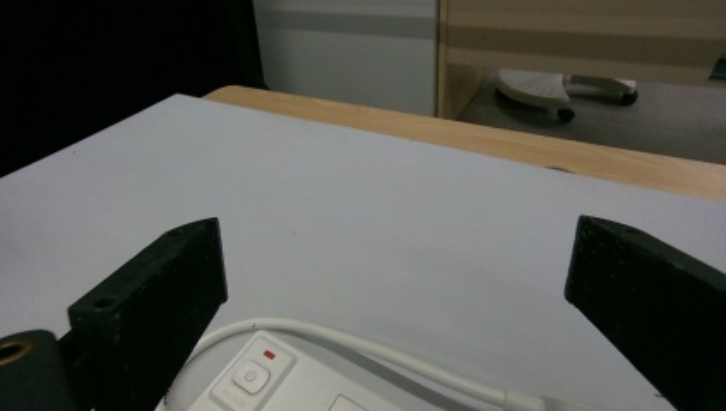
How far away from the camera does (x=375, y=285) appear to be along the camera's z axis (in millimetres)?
258

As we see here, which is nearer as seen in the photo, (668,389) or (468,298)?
(668,389)

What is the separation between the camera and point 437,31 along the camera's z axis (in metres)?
1.303

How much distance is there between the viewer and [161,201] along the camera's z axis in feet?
1.185

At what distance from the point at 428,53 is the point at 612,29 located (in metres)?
0.564

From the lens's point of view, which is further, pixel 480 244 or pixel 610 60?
pixel 610 60

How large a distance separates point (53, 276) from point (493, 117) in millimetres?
1656

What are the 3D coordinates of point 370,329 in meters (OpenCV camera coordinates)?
(0.005, 0.078, 0.232)

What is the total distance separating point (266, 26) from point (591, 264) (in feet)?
5.636

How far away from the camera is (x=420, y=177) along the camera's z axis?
0.353m

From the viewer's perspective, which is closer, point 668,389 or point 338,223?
point 668,389

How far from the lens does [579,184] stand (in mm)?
325

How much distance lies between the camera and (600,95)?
173.1 centimetres

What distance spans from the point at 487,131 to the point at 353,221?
23.0cm

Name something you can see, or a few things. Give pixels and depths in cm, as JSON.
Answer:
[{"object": "strip", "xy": [264, 377], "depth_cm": 18.7}]

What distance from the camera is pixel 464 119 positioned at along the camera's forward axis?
1.667 metres

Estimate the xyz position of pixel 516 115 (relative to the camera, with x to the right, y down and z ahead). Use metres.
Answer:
(0.681, -0.397, 1.643)

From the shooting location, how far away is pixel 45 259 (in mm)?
309
